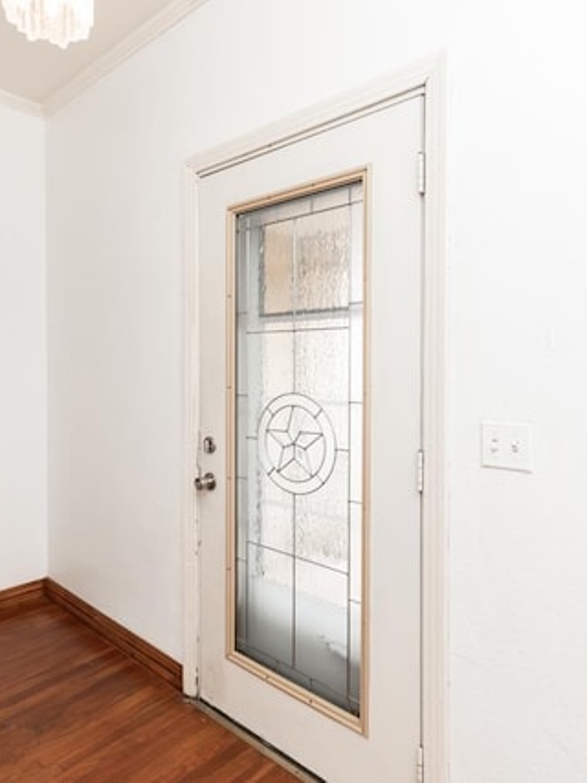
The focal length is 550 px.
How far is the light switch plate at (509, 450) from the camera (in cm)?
135.8
